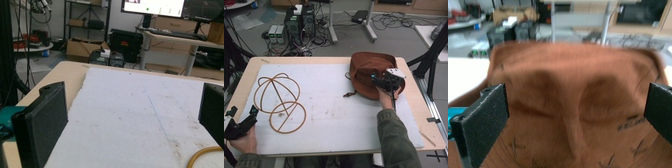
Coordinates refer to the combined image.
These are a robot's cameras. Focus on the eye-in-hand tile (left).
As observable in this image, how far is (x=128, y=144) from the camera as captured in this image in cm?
21.9

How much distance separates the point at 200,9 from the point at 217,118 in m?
2.110

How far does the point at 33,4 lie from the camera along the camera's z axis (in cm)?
256.9

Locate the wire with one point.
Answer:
(191,163)

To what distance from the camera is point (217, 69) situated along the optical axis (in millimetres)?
2824

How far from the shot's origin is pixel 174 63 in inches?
83.82

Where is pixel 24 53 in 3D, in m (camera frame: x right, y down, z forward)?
(-1.316, -0.455, 2.625)

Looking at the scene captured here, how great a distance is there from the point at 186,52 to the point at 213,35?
1.053 meters

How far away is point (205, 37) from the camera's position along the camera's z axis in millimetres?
1678

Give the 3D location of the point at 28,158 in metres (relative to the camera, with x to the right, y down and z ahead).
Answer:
(-0.033, 0.029, 0.069)

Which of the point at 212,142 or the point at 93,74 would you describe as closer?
the point at 212,142

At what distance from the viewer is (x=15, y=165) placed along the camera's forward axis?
0.180m

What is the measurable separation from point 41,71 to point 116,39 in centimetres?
125.0

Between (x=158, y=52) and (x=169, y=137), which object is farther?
(x=158, y=52)

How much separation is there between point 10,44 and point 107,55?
864mm

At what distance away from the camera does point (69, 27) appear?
3230mm

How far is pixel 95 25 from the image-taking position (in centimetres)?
313.2

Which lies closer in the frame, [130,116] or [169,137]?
[169,137]
